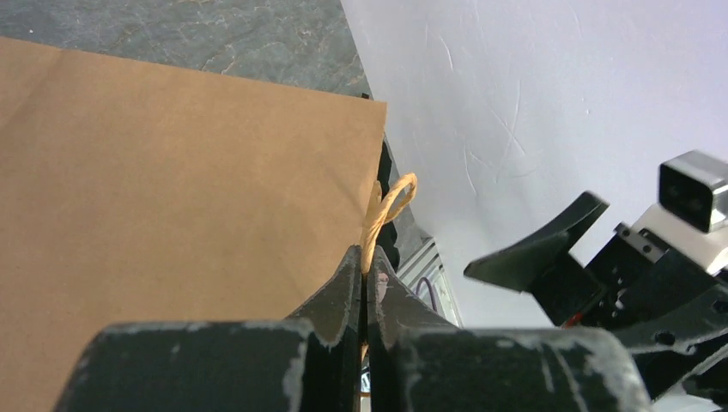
Let me know the depth of the surface at (420, 107). Tell me briefly. Depth: 30.3 inches.
Let me know the depth of the surface at (480, 298). Tell me briefly. Depth: 34.2 inches.
Let me know the depth of the surface at (178, 255). Tell me briefly. Depth: 7.4 inches.
